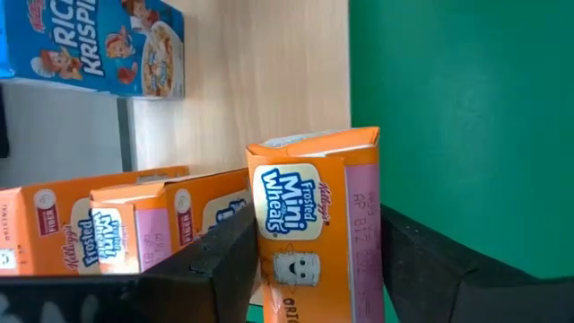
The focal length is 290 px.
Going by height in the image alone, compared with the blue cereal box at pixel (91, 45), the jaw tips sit lower.
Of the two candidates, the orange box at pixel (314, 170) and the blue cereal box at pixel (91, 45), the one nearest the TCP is the orange box.
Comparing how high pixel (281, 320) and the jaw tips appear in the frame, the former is lower.
